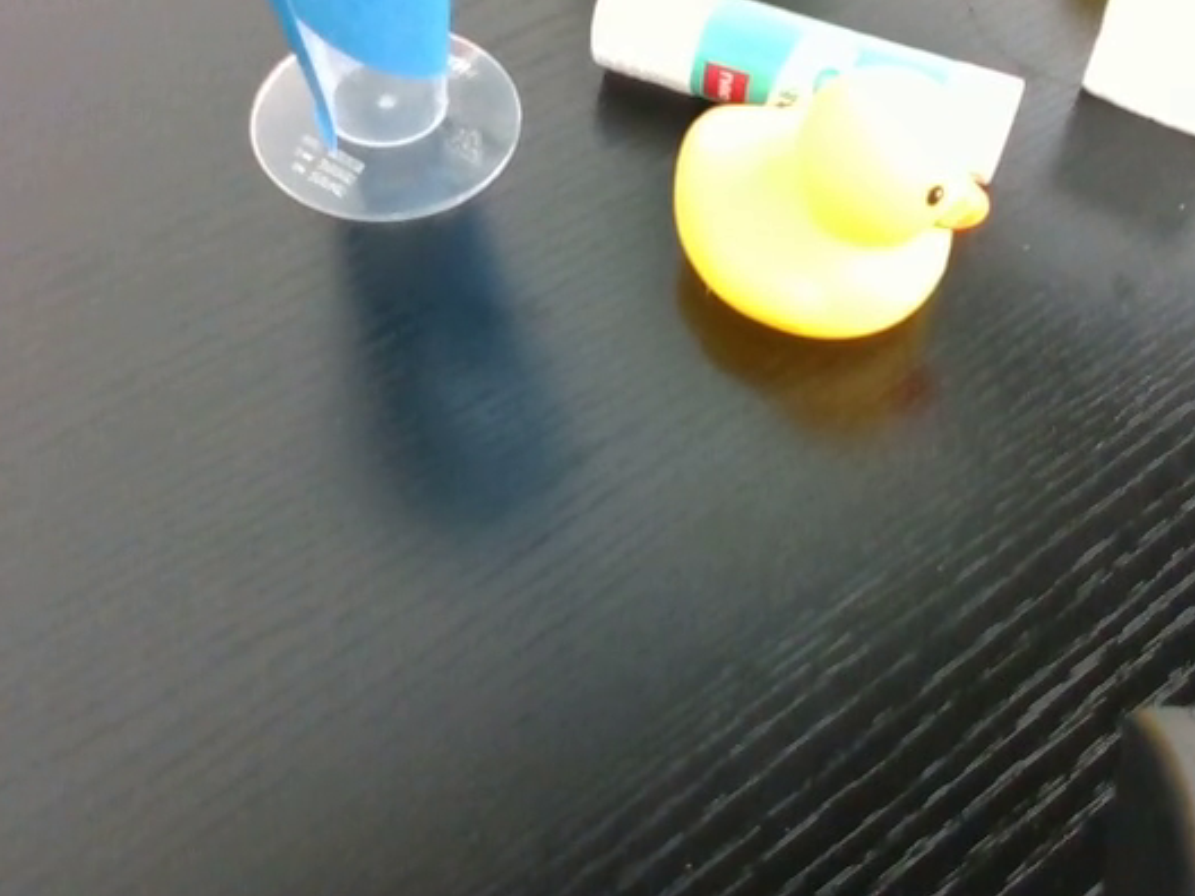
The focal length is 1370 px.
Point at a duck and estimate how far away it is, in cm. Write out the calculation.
Position in the image: (822, 207)
Edges: (684, 250), (970, 173)
Apparent size = √((970 − 684)² + (250 − 173)²) = 296 px
True size ≈ 5.2 cm
Depth = focal length × true size / apparent size = 1370 × 5.2 / 296 = 24.1 cm
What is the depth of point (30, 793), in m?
0.196
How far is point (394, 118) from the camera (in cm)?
25.9
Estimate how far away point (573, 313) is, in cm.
25.0
